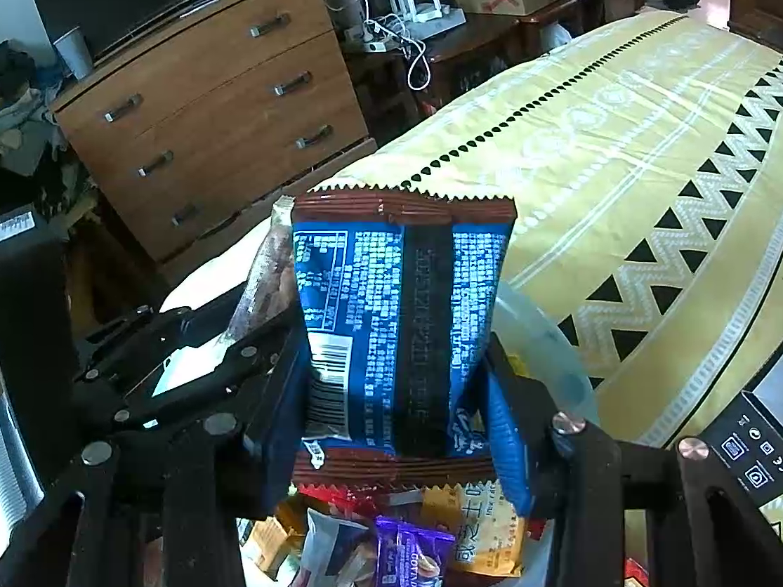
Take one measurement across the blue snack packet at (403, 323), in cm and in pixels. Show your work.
Physical size ≈ 4.4 cm
Edge pixels: (303, 315), (489, 330)
Size in the image = √((489 - 303)² + (330 - 315)²) = 187 px
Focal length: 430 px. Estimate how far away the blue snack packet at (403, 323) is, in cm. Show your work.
Depth = focal length · physical size / size in the image = 430 · 4.4 / 187 = 10.1 cm
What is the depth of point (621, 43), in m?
0.80
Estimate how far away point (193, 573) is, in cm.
4.0
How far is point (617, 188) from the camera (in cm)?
51.4
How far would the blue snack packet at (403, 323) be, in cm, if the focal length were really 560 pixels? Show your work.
Depth = focal length · physical size / size in the image = 560 · 4.4 / 187 = 13.2 cm
